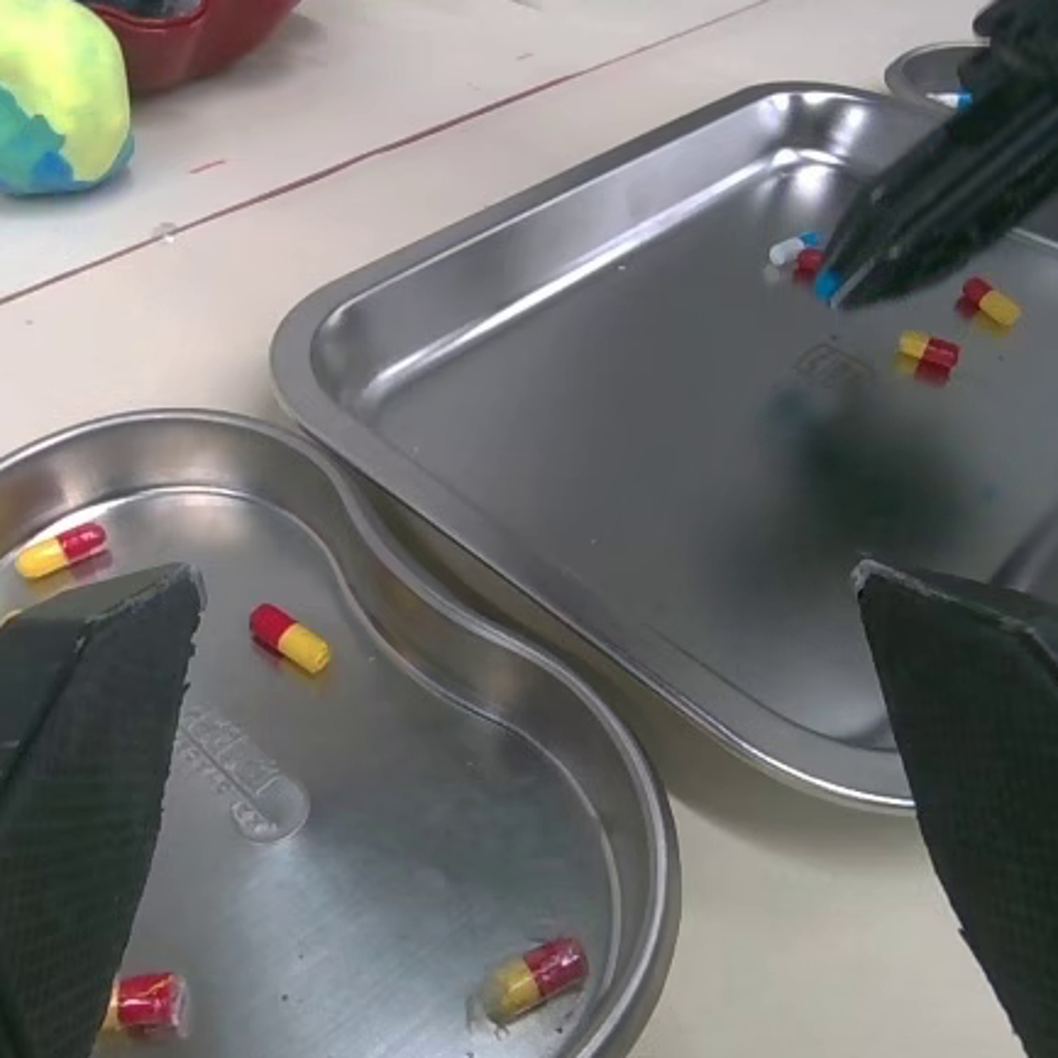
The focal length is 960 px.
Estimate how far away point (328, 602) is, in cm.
22.0
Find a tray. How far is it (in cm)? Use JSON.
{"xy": [631, 419], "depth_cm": 27.3}
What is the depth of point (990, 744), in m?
0.077
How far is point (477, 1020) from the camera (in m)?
0.158
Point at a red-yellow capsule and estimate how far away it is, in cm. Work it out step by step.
Pixel: (84, 541)
Edge pixels: (19, 567), (105, 534)
Size in the image = √((105 − 19)² + (567 − 534)²) = 92 px
Real size ≈ 2.0 cm
Distance = focal length × real size ÷ size in the image = 960 × 2.0 ÷ 92 = 20.9 cm
